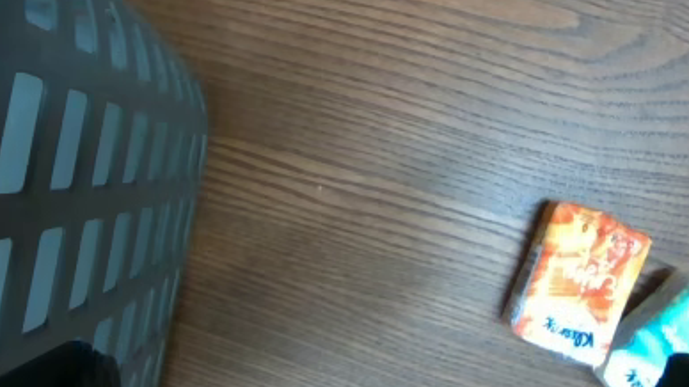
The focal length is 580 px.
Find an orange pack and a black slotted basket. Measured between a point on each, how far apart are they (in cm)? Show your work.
Orange pack: pixel (581, 268), depth ≈ 30.3 cm
Black slotted basket: pixel (13, 126), depth ≈ 12.0 cm
Offset across the image ≈ 19.2 cm
Depth offset = 30.3 - 12.0 = 18.3 cm
Distance = sqrt(offset across the image^2 + depth offset^2) = sqrt(19.2^2 + 18.3^2) = 26.5 cm
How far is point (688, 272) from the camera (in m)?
0.328
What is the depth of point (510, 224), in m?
0.330
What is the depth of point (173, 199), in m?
0.277
